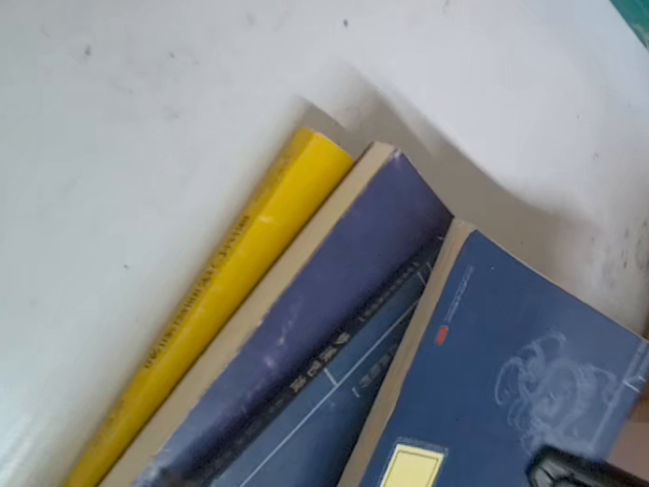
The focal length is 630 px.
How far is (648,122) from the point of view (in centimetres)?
36.1

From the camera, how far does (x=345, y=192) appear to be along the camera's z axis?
24.6 cm

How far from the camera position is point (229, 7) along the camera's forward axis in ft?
0.781

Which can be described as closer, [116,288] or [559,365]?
[116,288]

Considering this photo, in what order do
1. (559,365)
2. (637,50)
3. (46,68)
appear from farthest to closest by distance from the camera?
(637,50) → (559,365) → (46,68)

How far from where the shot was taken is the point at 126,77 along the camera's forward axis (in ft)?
0.756

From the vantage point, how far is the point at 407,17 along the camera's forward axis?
0.882ft

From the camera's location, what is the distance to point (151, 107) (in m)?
0.236

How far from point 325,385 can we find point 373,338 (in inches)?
0.93

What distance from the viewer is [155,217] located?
0.246m

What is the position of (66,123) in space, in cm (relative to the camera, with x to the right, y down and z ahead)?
(-7.6, -3.7, 22.7)

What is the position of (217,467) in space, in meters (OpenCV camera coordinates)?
(-0.031, 0.069, 0.239)

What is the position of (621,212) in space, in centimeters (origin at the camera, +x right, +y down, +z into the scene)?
(18.7, -1.6, 36.4)

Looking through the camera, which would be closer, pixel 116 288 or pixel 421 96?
pixel 116 288

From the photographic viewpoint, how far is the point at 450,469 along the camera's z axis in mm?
261

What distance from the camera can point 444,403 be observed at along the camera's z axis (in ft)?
0.826

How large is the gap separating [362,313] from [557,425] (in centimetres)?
11.1

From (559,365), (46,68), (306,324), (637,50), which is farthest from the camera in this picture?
(637,50)

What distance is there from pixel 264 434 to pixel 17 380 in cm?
7.7

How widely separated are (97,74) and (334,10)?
8.7 centimetres

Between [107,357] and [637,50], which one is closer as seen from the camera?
[107,357]

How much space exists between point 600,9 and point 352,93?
168 millimetres

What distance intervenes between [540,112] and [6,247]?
23.3cm
